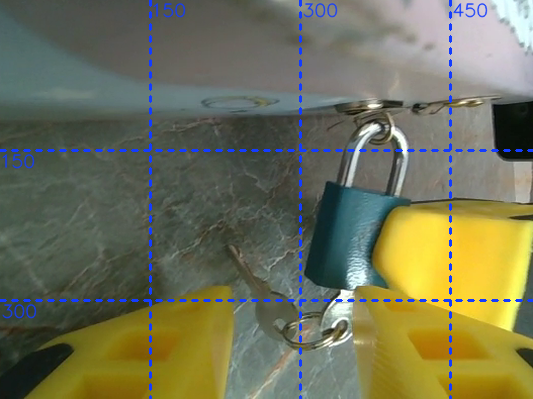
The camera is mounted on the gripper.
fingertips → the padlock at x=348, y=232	22 mm
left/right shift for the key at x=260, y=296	left 9 mm
